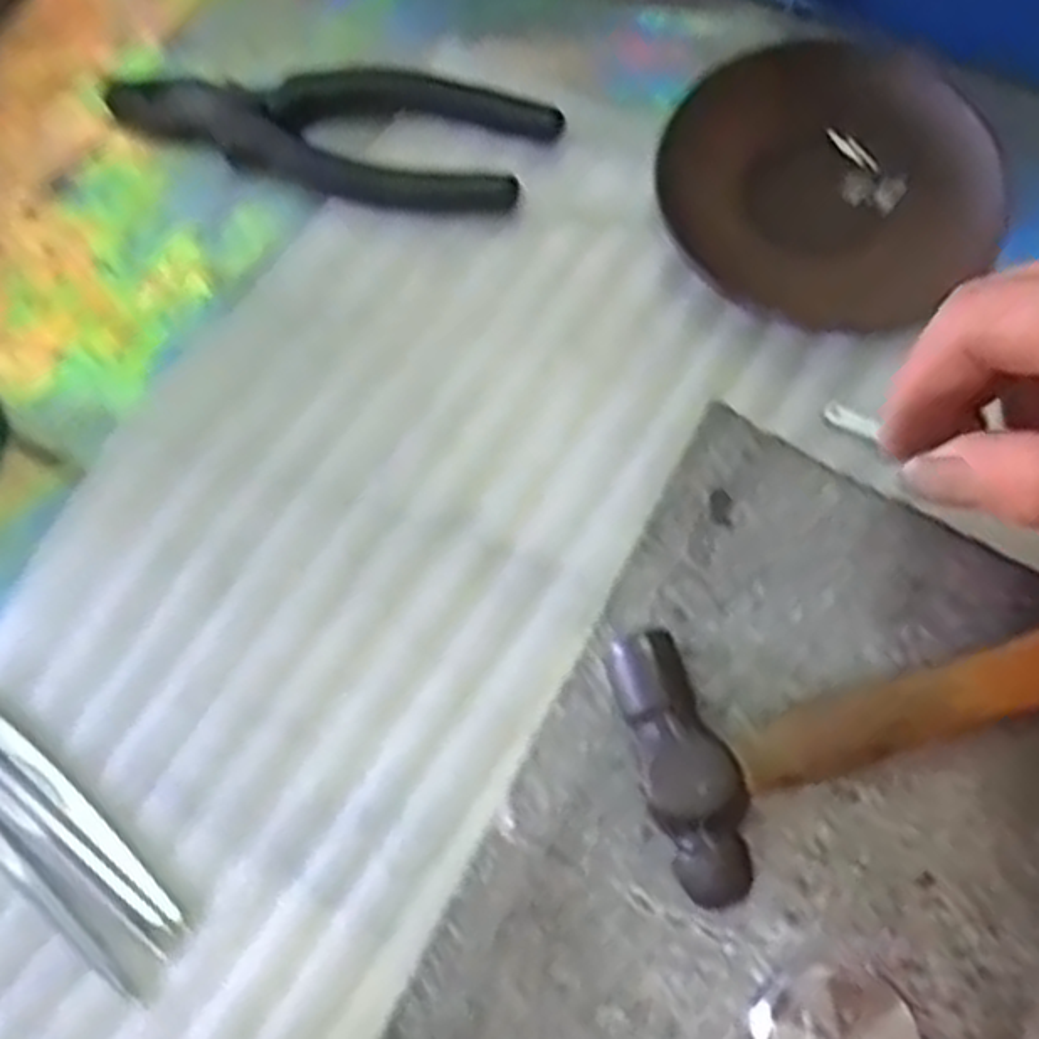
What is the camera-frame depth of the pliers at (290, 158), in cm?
40.0
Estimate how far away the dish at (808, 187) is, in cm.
38.6
